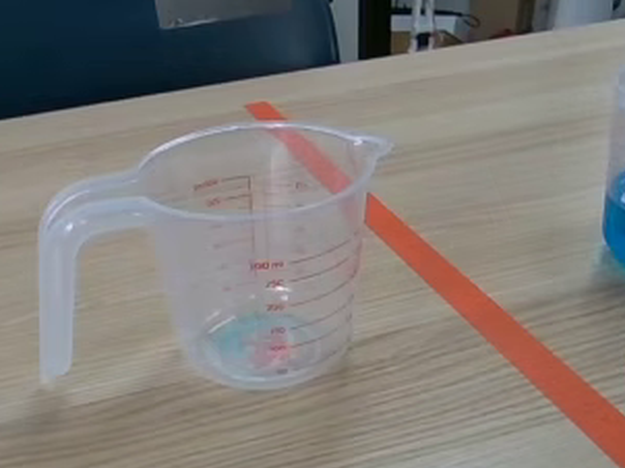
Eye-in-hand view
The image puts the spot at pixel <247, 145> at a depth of 36.0 cm.
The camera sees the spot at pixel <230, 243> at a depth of 28.5 cm.
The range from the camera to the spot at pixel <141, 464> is 29.4 cm.
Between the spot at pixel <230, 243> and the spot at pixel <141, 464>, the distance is 9.1 cm.
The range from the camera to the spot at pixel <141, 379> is 34.2 cm.
